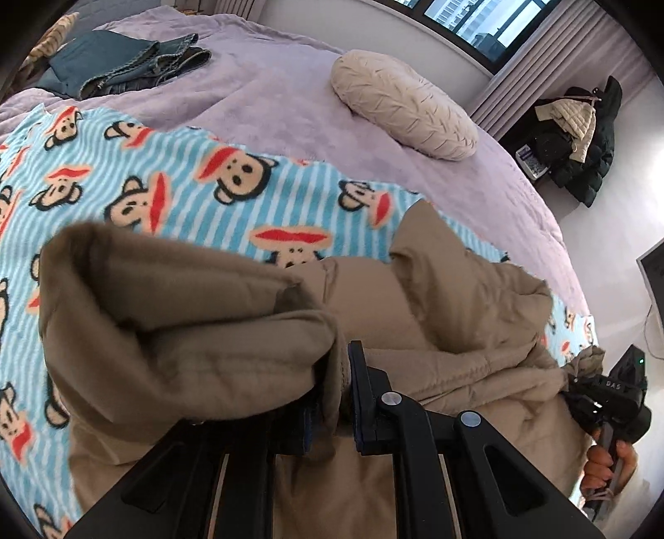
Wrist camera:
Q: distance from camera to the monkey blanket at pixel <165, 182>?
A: 0.188 m
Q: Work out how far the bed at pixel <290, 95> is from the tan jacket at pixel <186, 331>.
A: 0.458 m
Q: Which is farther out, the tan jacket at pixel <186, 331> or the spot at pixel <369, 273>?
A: The spot at pixel <369, 273>
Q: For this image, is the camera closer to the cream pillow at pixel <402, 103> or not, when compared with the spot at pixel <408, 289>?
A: No
